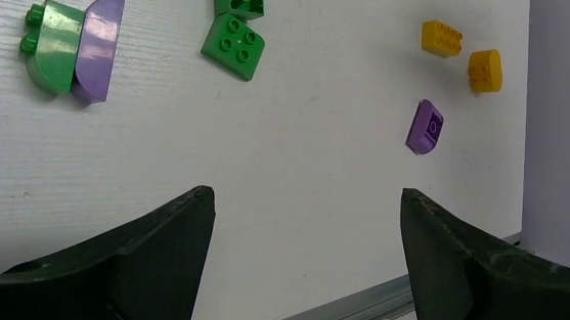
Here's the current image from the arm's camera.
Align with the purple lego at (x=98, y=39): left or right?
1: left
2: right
1: left
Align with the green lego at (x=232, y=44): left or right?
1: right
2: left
2: left
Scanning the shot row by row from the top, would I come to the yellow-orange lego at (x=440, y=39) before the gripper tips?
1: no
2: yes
2: yes
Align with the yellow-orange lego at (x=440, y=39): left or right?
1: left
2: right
2: right
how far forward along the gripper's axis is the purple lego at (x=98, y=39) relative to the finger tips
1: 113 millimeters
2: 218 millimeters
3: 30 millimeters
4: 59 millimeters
1: 113 millimeters
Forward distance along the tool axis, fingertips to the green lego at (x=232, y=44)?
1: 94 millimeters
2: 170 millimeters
2: 170 millimeters
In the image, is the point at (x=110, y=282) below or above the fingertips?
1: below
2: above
1: below
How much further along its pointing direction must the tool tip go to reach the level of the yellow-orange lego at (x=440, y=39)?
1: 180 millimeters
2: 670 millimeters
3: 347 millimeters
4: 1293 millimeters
3: 347 millimeters
